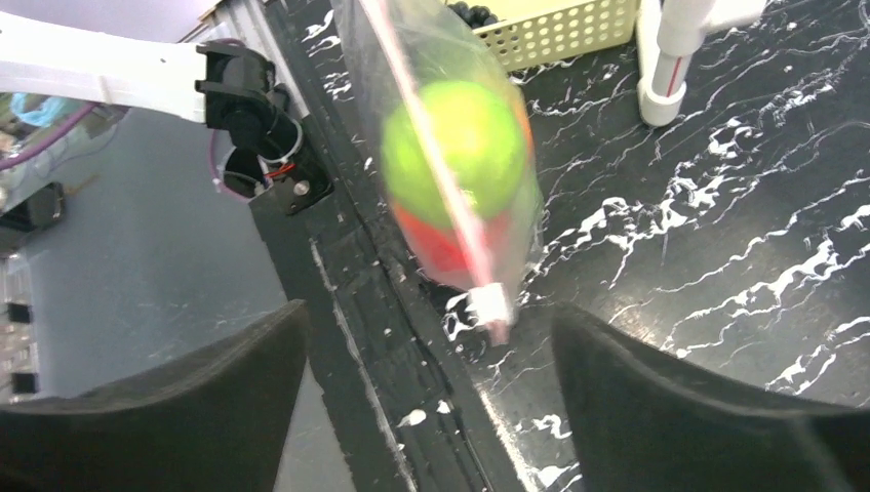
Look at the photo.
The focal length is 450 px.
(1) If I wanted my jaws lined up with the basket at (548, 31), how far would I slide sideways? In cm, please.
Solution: right: 12.1 centimetres
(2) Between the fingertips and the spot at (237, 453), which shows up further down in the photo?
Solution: the spot at (237, 453)
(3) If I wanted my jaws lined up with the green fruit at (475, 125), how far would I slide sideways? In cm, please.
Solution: right: 2.2 centimetres
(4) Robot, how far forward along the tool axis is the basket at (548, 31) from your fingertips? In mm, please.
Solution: 375 millimetres
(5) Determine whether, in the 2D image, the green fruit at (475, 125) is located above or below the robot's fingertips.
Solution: above
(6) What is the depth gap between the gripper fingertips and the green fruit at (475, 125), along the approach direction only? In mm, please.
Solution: 100 millimetres
